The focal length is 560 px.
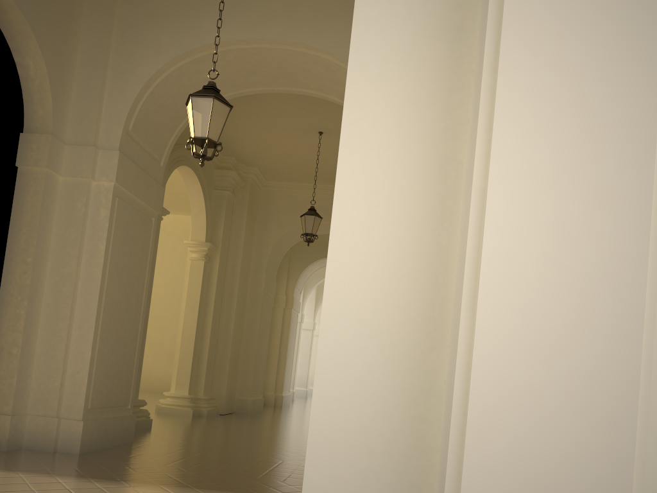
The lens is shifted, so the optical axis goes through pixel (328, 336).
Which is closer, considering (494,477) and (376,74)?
(494,477)

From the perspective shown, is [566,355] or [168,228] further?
[168,228]

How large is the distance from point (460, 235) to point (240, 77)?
7.17 m

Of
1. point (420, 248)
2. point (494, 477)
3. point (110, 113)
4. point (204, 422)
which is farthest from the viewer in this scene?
point (204, 422)

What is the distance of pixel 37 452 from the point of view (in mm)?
6986

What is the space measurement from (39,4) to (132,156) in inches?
78.2

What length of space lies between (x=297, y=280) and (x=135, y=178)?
12.6m

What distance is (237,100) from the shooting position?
36.9 feet

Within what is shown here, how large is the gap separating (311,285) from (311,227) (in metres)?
13.6

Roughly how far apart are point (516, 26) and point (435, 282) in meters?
0.98

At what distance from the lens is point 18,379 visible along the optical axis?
23.0 ft

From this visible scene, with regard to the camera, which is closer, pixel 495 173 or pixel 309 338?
pixel 495 173

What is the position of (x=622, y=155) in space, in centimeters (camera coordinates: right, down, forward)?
(101, -62, 194)

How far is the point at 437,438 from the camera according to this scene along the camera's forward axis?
232cm

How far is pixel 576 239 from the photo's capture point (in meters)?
1.93

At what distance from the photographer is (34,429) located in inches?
282

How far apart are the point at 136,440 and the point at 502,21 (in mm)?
8181

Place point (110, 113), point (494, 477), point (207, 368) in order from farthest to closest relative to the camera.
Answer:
1. point (207, 368)
2. point (110, 113)
3. point (494, 477)

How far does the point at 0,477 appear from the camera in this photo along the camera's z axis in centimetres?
555

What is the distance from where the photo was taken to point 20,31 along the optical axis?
21.9 ft

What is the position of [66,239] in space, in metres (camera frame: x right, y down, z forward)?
(-3.44, -1.26, 7.37)

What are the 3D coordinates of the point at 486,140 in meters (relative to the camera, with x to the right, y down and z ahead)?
(0.57, -0.71, 2.03)

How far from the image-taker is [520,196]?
77.5 inches
